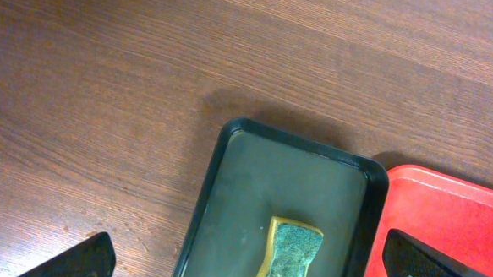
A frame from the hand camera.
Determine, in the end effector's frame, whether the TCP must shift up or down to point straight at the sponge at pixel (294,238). down
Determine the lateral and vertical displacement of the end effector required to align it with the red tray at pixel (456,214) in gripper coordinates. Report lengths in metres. right 0.250 / down 0.145
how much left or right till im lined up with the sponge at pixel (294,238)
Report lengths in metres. right 0.047
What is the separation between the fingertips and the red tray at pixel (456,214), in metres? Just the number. 0.346
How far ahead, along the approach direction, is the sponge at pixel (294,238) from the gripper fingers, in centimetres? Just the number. 15.1
